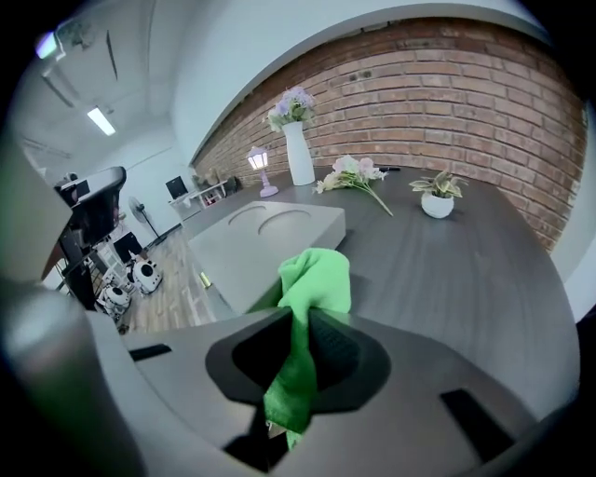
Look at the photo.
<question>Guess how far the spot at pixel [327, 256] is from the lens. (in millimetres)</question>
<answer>Its depth is about 136 millimetres.</answer>
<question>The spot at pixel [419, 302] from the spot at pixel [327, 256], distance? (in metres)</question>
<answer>approx 0.110 metres</answer>
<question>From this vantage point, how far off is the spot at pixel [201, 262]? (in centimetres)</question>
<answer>It's 17.0 centimetres away.</answer>
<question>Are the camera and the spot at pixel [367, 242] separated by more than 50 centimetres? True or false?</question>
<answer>False.</answer>
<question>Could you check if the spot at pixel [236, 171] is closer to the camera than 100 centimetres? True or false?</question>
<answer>False.</answer>
